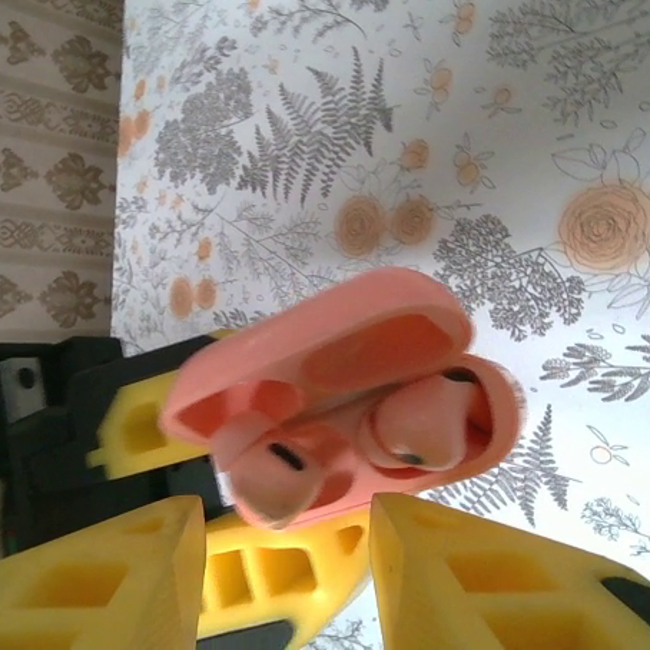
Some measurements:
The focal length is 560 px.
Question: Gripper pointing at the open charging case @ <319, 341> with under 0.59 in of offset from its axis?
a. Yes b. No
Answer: b

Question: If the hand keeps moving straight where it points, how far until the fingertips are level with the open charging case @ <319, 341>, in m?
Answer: 0.007 m

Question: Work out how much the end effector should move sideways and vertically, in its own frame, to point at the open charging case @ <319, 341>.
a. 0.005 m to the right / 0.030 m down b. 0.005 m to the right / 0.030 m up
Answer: b

